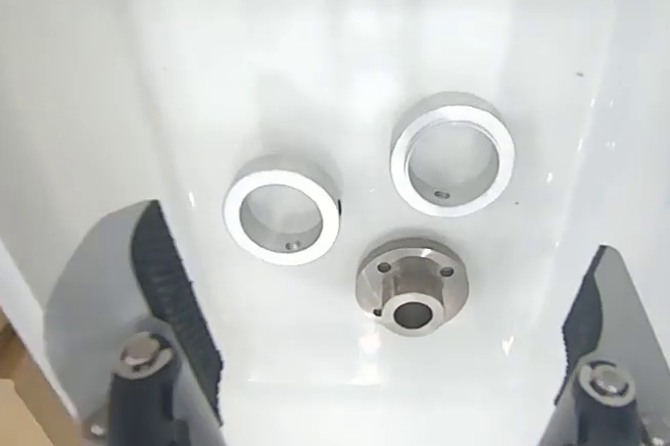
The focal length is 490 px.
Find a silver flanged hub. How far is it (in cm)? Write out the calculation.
Pixel: (414, 288)
Edges: (383, 325), (441, 245)
Size in pixels = sqrt((441 - 383)**2 + (325 - 245)**2) = 99 px
True size ~ 4.6 cm
Depth = focal length * true size / size in pixels = 490 * 4.6 / 99 = 22.8 cm
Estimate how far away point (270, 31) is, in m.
0.178
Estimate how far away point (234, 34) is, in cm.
17.8
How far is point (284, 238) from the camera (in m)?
0.229
